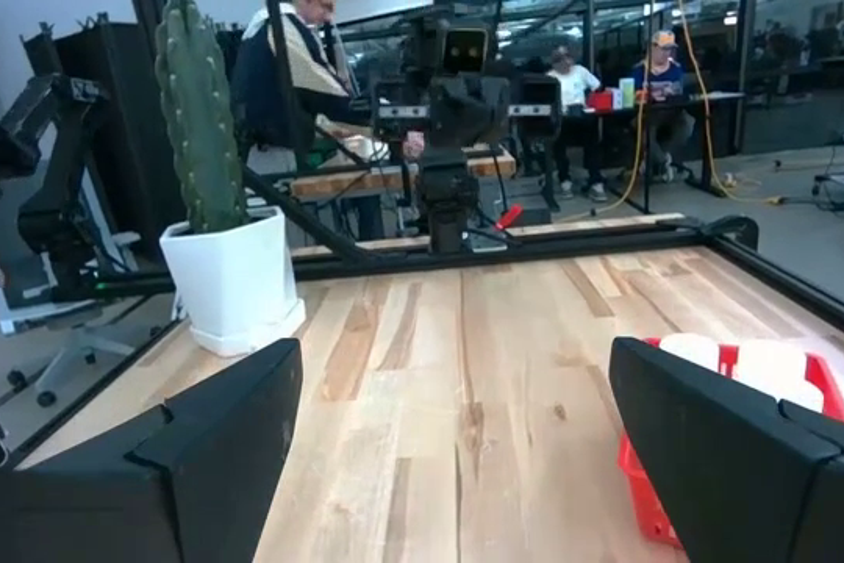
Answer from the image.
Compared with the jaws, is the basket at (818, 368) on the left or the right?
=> right
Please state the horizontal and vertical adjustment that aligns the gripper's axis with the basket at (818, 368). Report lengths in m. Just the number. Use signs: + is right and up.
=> [0.240, -0.110]
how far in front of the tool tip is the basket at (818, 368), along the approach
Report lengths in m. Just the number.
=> 0.182
